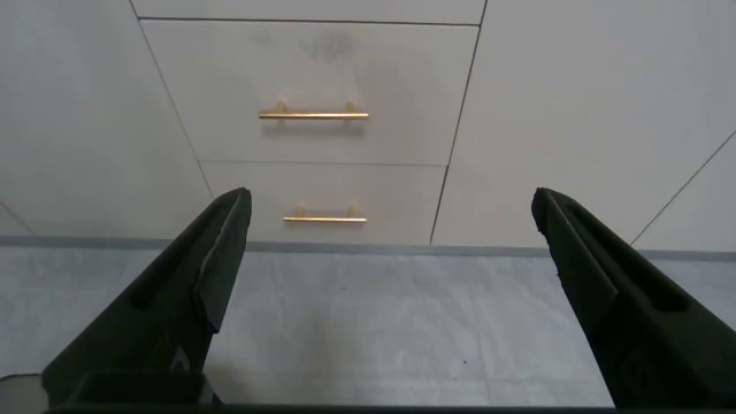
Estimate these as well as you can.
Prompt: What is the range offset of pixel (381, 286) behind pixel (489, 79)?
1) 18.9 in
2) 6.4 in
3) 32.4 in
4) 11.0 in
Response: 4) 11.0 in

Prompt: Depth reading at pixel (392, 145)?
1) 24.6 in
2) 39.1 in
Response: 1) 24.6 in

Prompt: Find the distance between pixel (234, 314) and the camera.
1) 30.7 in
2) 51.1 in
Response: 1) 30.7 in

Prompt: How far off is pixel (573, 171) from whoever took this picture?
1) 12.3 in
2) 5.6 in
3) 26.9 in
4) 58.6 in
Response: 3) 26.9 in

